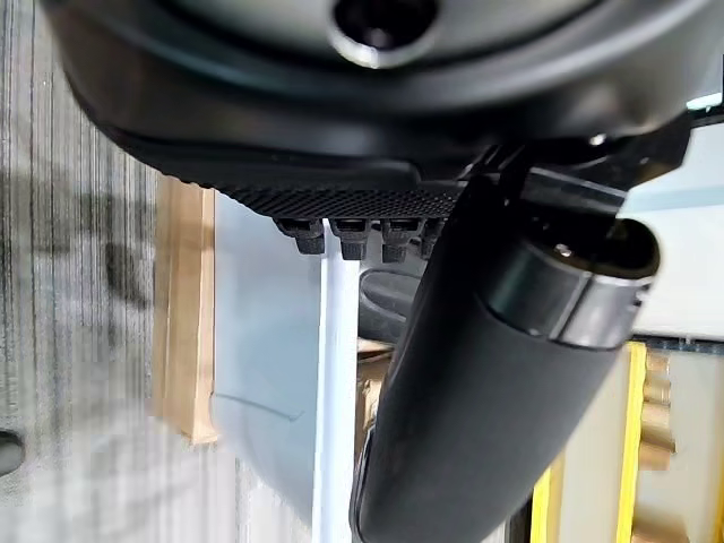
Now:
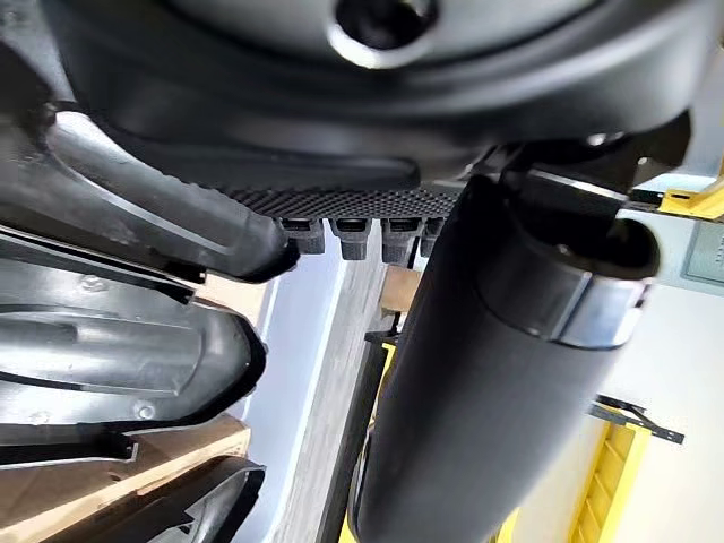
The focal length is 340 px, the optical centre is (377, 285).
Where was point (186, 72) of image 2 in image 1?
on the gripper
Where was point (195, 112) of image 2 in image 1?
on the gripper
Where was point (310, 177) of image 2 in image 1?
on the gripper
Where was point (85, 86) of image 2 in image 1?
on the gripper
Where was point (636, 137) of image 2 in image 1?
on the gripper
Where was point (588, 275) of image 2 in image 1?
on the gripper
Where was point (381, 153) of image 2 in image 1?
on the gripper
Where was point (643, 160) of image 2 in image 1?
on the gripper
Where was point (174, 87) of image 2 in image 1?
on the gripper
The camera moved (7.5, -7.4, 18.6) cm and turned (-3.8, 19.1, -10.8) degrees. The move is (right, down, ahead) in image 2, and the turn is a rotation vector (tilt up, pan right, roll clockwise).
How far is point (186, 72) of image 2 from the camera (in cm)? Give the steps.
Match in image 1: it moves with the camera, so can't triangulate
Depth: about 4.4 cm
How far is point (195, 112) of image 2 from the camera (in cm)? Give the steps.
Match in image 1: it moves with the camera, so can't triangulate
Depth: about 4.8 cm
